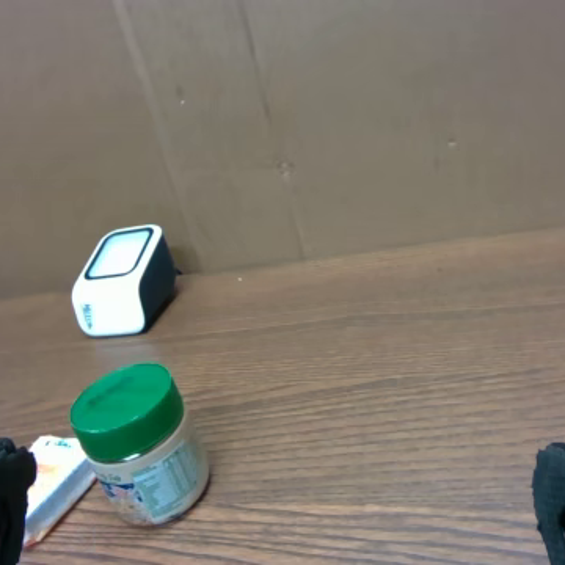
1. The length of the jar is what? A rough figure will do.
approximately 100 mm
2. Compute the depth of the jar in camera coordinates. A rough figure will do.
approximately 291 mm
